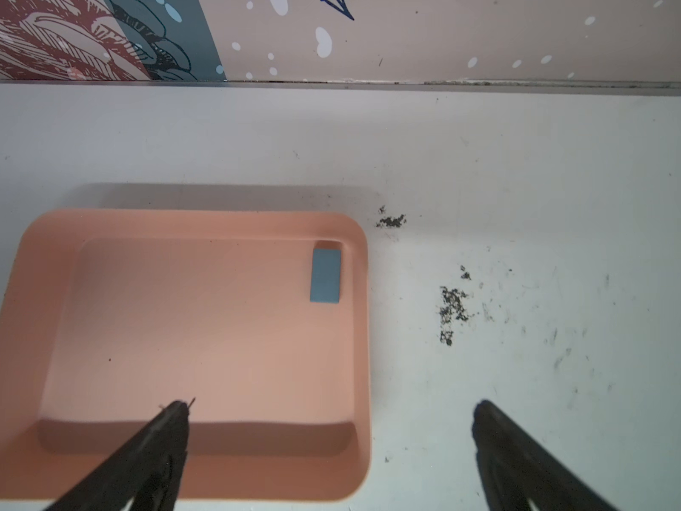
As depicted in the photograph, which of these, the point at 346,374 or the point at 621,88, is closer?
the point at 346,374

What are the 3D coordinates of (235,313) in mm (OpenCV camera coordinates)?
(-91, 47, 244)

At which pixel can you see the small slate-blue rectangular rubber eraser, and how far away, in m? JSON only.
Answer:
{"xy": [325, 276], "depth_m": 0.247}

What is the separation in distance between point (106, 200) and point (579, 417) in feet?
1.495

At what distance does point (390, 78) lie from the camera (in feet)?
1.079

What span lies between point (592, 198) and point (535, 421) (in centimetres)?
20.5

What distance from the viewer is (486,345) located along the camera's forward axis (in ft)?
0.828

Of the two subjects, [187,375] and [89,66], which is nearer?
[187,375]

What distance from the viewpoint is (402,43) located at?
0.980 feet

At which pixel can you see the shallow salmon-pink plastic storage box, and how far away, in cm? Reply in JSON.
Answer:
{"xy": [198, 224], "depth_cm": 24.0}

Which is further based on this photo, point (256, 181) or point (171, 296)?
point (256, 181)

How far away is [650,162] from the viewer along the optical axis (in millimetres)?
301

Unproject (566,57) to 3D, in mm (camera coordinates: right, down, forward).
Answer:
(243, -200, 317)

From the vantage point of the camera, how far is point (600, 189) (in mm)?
292

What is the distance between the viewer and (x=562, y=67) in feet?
1.075

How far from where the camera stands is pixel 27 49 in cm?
28.9

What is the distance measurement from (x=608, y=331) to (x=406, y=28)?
0.322m

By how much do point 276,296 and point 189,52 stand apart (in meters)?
0.263

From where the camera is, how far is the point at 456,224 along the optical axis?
0.908ft
